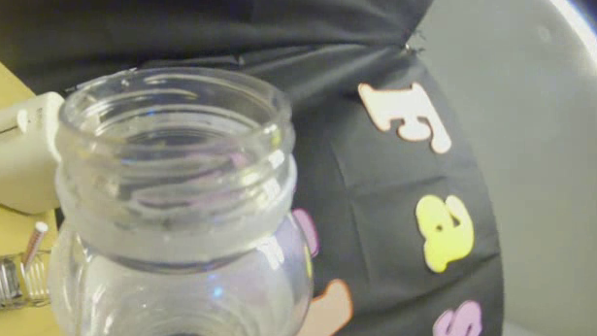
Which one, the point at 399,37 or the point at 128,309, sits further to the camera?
the point at 399,37

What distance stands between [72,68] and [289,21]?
0.694m

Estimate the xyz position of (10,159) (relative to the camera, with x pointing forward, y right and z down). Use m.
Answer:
(0.281, -0.353, -0.031)

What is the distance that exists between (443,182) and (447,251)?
0.247 meters

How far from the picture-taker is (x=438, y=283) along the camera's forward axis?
807mm

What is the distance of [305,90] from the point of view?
1.015m

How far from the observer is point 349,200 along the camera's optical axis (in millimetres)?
845

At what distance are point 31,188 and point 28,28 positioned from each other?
21.04 inches

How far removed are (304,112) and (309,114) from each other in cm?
1.6

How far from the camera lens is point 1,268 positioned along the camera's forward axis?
232 millimetres

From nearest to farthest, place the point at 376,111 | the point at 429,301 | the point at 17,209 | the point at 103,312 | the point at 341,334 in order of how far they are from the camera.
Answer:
the point at 103,312
the point at 17,209
the point at 341,334
the point at 429,301
the point at 376,111

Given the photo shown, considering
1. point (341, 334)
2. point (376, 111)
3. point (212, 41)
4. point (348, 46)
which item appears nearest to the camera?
point (341, 334)

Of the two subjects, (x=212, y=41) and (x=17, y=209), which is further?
(x=212, y=41)

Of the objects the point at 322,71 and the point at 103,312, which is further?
the point at 322,71

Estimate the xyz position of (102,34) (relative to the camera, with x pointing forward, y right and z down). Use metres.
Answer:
(0.667, -0.468, -0.441)

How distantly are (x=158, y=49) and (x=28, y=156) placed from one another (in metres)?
0.665

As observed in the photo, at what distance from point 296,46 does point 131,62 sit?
57.6 cm

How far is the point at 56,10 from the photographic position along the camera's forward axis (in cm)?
51.4

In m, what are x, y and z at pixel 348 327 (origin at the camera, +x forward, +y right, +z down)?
(0.693, 0.151, 0.431)

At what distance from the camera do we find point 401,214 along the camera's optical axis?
86.9 centimetres

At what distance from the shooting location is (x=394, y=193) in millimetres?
894

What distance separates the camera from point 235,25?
88.8 centimetres

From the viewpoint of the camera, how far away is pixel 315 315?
2.254ft
